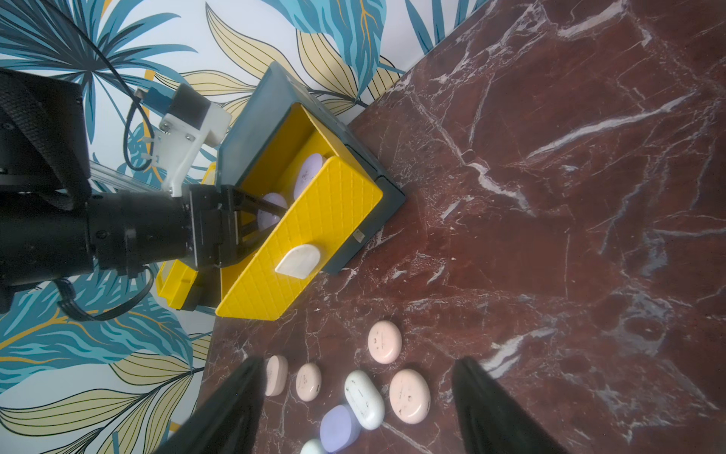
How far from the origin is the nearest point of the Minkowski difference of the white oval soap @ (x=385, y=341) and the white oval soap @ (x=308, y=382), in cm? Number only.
11.1

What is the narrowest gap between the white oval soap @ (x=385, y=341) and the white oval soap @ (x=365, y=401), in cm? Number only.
2.6

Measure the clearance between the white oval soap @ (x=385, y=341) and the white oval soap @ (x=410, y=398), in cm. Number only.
2.0

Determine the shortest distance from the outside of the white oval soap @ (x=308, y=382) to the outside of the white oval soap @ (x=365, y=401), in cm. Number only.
7.0

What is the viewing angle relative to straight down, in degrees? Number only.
48

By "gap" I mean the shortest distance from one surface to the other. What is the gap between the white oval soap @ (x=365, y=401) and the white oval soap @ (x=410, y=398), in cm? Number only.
1.8

